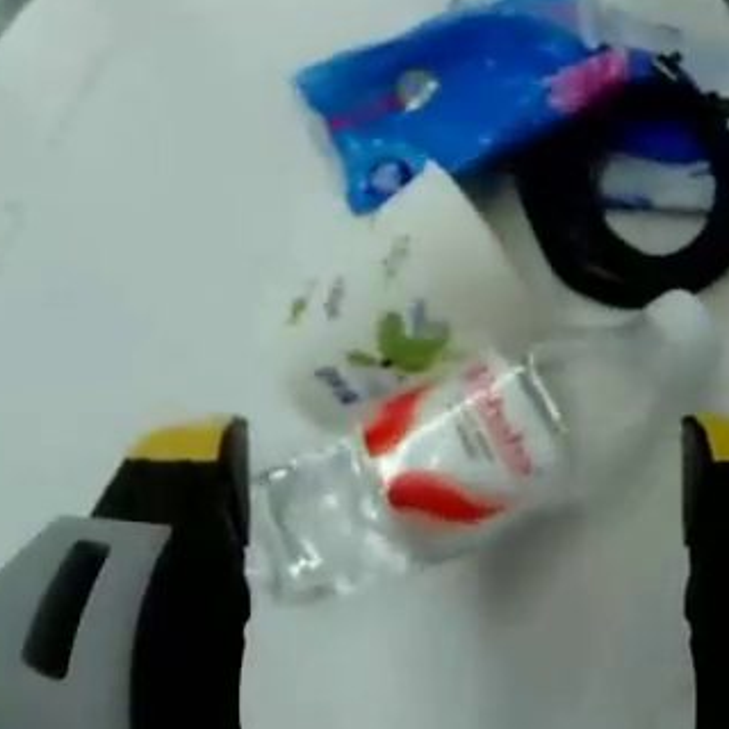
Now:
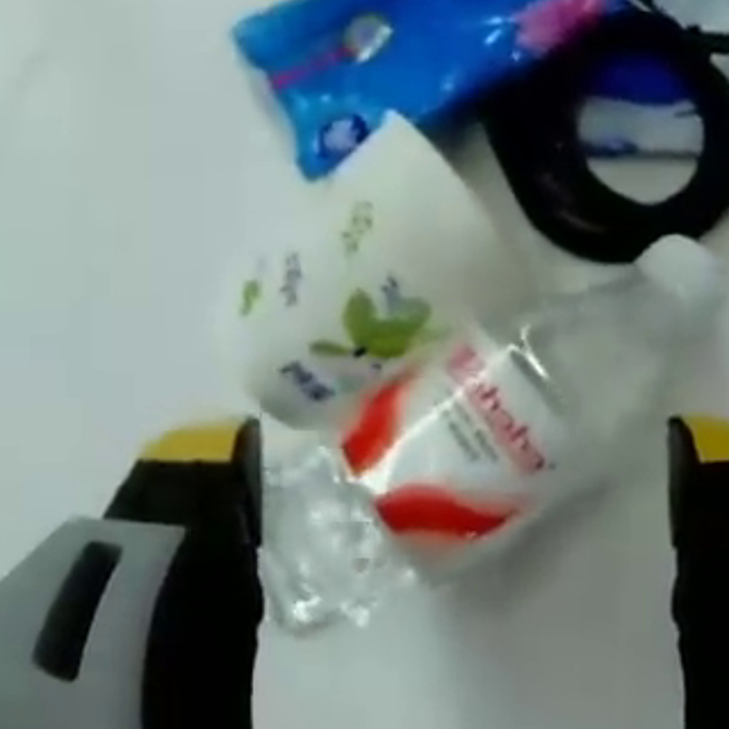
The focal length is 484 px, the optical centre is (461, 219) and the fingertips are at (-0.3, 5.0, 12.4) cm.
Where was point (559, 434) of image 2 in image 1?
[549, 445]
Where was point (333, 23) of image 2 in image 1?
[386, 76]
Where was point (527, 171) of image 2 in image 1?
[550, 220]
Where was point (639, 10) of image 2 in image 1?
[663, 75]
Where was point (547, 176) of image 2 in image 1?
[568, 225]
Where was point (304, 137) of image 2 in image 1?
[353, 176]
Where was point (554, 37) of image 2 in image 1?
[580, 101]
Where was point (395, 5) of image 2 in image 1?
[442, 63]
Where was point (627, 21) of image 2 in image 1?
[651, 87]
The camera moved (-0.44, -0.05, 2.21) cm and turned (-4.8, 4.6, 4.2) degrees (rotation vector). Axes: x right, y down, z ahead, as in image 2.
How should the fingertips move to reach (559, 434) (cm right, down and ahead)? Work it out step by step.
In image 1: (549, 445)
Lens distortion: too large to triangulate
Estimated depth: about 10.5 cm
Right of the camera: about 2.3 cm
Down from the camera: about 5.1 cm
From the fingertips = (right, down, depth) - fingertips = (2.3, 5.1, 10.5) - (-0.3, 5.0, 12.4) = (2.6, 0.1, -1.9) cm
Between the fingers? maybe
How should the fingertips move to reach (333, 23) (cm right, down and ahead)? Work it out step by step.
In image 1: (386, 76)
Lens distortion: too large to triangulate
Estimated depth: about 17.1 cm
Right of the camera: about -4.9 cm
Down from the camera: about -7.5 cm
From the fingertips = (right, down, depth) - fingertips = (-4.9, -7.5, 17.1) - (-0.3, 5.0, 12.4) = (-4.6, -12.5, 4.7) cm
Between the fingers? no
